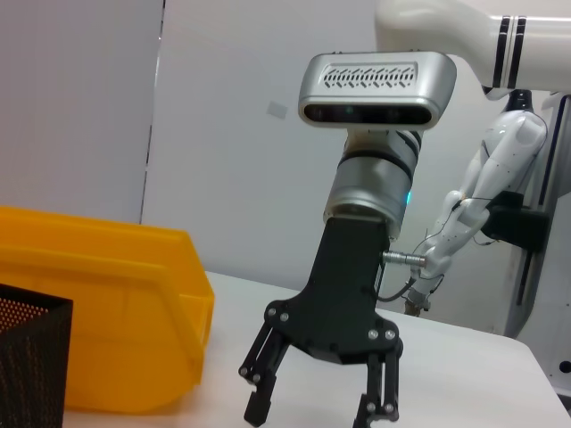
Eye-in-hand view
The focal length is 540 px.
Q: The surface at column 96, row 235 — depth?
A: 509 mm
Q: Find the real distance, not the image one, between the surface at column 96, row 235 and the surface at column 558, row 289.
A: 1829 mm
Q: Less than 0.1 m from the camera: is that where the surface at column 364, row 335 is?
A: nope
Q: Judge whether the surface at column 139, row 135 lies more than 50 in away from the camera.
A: nope
